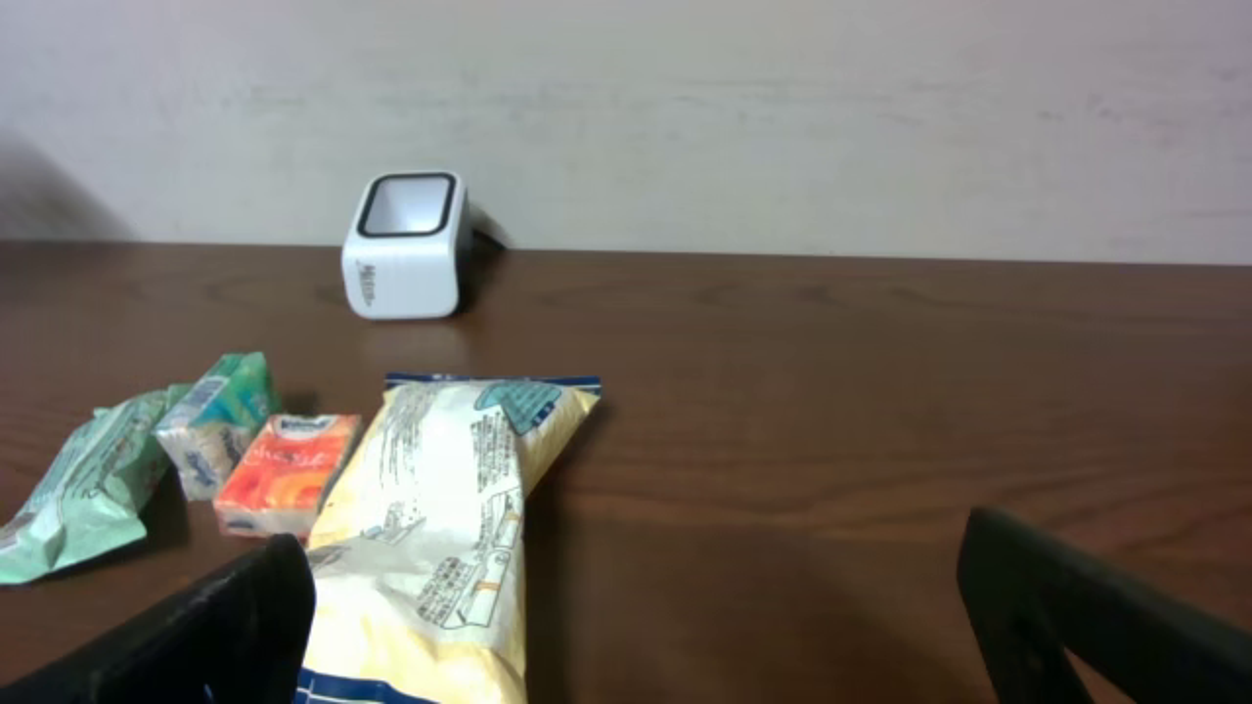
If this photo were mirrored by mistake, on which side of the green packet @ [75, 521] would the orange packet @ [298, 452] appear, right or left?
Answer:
Left.
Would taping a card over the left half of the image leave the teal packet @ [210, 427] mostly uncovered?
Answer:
No.
